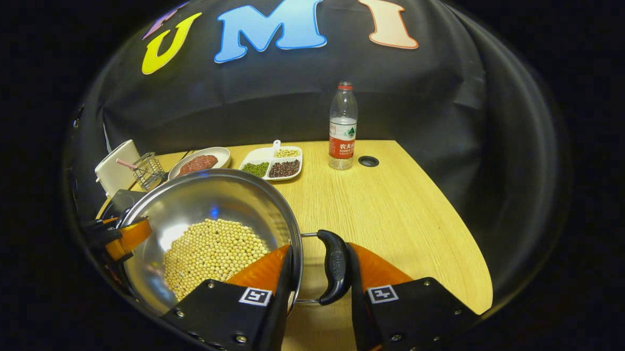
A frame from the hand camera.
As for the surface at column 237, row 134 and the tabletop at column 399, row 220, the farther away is the surface at column 237, row 134.
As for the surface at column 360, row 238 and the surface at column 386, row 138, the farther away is the surface at column 386, row 138.
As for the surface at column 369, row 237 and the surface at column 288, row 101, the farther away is the surface at column 288, row 101.
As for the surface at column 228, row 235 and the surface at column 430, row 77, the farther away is the surface at column 430, row 77.
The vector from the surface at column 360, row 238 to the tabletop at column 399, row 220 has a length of 81 mm.
